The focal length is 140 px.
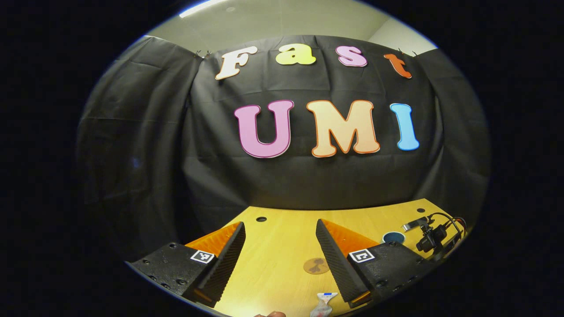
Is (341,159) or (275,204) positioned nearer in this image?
(341,159)

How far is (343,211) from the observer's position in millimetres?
616

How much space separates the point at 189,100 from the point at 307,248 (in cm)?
109.7

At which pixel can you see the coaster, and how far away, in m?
(316, 265), 0.292 m

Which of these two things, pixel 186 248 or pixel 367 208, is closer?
pixel 186 248

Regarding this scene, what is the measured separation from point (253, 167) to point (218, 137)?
265 mm

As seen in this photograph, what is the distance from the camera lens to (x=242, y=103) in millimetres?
667

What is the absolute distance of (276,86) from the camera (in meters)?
0.64

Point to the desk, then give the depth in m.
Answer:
[282,229], 0.525 m

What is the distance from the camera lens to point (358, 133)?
1.916ft

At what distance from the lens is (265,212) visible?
0.69 metres

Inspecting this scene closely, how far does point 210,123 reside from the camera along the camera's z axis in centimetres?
68.9

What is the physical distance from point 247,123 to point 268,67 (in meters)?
0.41

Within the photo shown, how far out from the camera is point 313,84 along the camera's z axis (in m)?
0.62

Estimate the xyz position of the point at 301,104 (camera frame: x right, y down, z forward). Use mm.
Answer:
(91, -306, 624)

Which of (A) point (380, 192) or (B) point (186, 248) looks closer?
(B) point (186, 248)

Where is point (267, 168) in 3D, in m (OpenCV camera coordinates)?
(-0.077, 0.044, 0.700)

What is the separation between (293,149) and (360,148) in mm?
321

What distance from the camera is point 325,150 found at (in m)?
0.63
